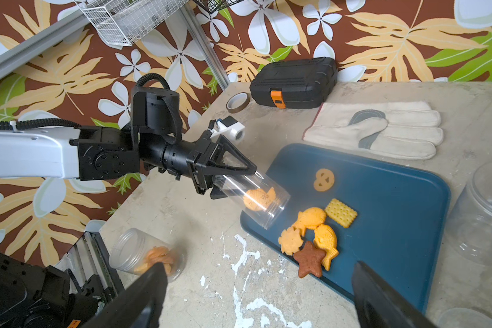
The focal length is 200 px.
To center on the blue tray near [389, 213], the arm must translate right.
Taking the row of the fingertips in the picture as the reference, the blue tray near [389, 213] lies above it.
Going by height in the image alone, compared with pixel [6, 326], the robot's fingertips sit higher.
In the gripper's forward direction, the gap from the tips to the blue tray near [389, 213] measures 0.186 meters.
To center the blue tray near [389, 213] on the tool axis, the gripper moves 0.207 meters right and 0.123 meters down.
